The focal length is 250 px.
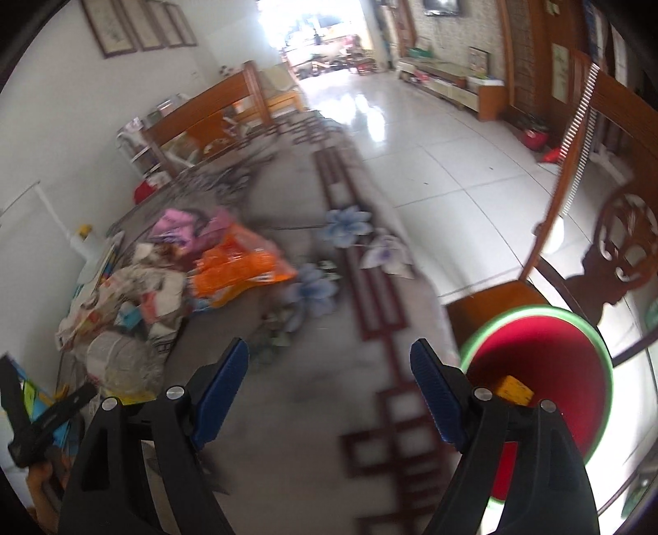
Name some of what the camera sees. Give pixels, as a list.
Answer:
- red bin (568, 350)
- yellow carton (514, 389)

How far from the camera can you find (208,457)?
177 millimetres

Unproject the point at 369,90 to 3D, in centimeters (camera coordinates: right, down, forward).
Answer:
(53.7, -256.7, 273.9)

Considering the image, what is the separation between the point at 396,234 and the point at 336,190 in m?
0.112

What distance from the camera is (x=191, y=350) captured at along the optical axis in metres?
0.254

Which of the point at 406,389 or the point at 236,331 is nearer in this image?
the point at 406,389

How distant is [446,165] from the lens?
4.681 feet

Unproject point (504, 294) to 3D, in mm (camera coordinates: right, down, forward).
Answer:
(403, 37, 482)

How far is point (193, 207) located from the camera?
0.459m

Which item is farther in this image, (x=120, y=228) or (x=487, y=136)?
(x=487, y=136)

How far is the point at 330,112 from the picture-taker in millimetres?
2517

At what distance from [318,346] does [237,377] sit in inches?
4.80

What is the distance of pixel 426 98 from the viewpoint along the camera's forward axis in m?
2.188

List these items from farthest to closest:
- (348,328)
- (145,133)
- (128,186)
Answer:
(128,186), (145,133), (348,328)

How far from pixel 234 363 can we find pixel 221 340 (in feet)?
0.573

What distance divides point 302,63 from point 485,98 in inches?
148.32

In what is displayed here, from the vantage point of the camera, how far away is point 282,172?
0.405 metres

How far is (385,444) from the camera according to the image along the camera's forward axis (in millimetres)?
151
